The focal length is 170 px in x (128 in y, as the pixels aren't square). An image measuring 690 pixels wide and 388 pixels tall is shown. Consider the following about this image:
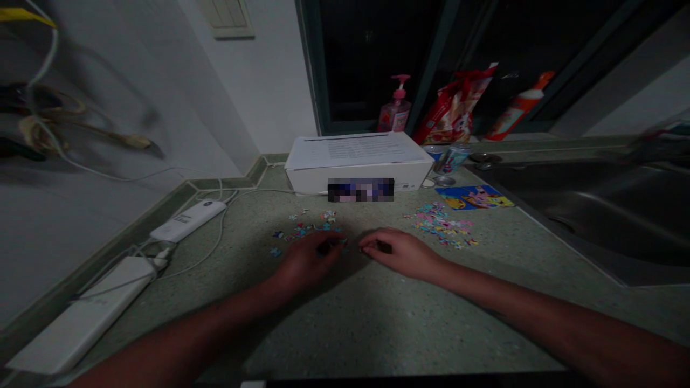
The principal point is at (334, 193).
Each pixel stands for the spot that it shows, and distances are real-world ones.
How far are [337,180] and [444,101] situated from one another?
470 millimetres

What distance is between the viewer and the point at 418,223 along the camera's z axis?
37.5cm

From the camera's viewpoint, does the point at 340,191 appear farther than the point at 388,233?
Yes

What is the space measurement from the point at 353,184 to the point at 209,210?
374 mm

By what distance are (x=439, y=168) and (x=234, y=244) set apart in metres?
0.621

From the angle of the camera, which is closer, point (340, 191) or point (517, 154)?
point (340, 191)

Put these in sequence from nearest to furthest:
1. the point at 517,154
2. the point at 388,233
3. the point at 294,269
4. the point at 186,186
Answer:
1. the point at 294,269
2. the point at 388,233
3. the point at 186,186
4. the point at 517,154

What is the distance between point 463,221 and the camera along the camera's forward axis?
0.373 m

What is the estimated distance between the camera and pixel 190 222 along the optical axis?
15.06 inches

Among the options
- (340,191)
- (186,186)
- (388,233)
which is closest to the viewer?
(388,233)

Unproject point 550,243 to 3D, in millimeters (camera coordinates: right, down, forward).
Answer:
(419, 130, 324)

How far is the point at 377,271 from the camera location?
29.8 centimetres

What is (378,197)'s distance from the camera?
428 mm

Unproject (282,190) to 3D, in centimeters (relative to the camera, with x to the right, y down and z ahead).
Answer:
(-16.0, -1.1, 49.6)

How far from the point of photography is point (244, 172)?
0.499 metres

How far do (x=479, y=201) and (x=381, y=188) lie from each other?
0.251 m

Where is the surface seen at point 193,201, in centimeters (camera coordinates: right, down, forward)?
(-41.3, 3.3, 48.2)

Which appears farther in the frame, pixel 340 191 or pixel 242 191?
pixel 242 191

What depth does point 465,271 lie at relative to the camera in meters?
0.226

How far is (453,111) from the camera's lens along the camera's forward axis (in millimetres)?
502

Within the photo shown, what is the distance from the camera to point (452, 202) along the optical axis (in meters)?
0.423

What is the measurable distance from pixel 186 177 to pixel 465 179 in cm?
81.0

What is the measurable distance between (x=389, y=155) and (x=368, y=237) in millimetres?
258
